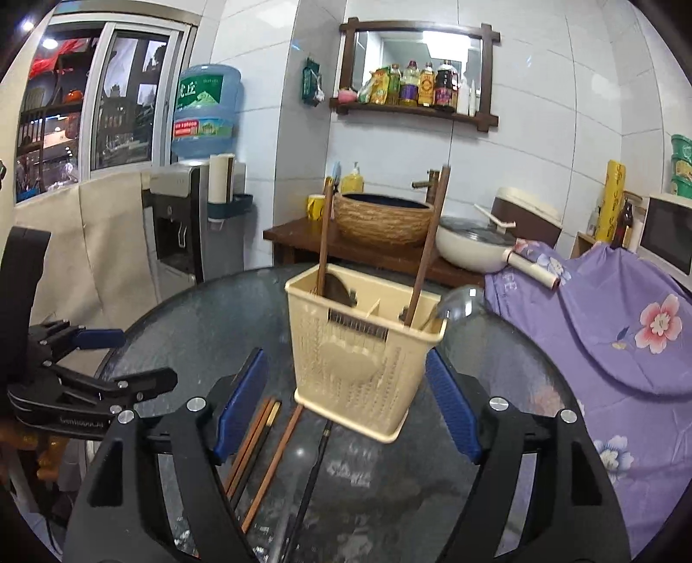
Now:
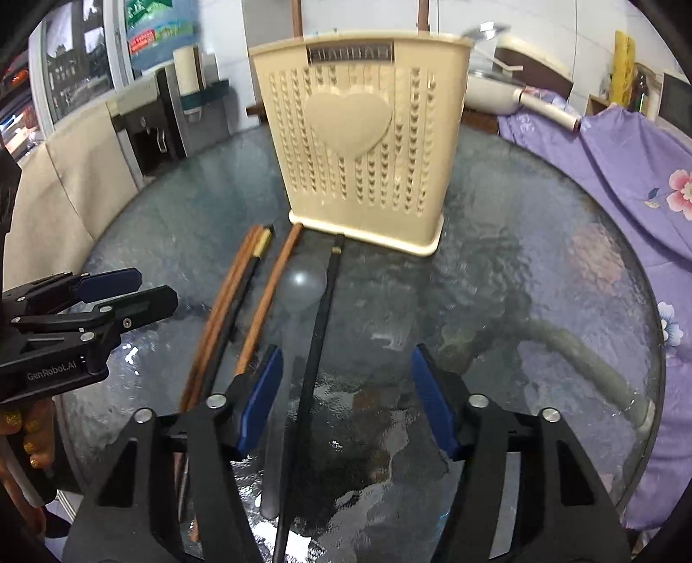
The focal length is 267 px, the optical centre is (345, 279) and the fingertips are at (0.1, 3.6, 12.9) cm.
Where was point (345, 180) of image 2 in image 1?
[339, 393]
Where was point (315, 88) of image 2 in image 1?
[329, 337]
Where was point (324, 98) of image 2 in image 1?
[334, 348]
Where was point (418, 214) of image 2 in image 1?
[386, 420]
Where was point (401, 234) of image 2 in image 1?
[373, 428]
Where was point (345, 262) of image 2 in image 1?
[332, 439]
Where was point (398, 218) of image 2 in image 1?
[372, 419]
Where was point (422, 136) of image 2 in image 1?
[395, 383]
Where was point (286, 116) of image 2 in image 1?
[306, 340]
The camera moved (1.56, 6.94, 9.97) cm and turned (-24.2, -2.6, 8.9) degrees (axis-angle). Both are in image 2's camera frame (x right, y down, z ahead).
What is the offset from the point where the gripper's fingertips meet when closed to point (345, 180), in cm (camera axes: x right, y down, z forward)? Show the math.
Match in image 1: (339, 393)
Lens distortion: too large to triangulate
Depth ≈ 18.2 cm
Right of the camera ≈ 0.0 cm
Down from the camera ≈ -7.0 cm
Offset = (right, down, depth) − fingertips = (0.0, -7.0, 18.2) − (0.1, 3.6, 12.9) = (-0.1, -10.6, 5.3) cm
Between the fingers? no
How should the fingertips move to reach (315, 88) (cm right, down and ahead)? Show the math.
Match in image 1: (329, 337)
Lens distortion: too large to triangulate
Depth ≈ 13.3 cm
Right of the camera ≈ -1.9 cm
Down from the camera ≈ -11.7 cm
Offset = (right, down, depth) − fingertips = (-1.9, -11.7, 13.3) − (0.1, 3.6, 12.9) = (-2.0, -15.3, 0.4) cm
Between the fingers? no
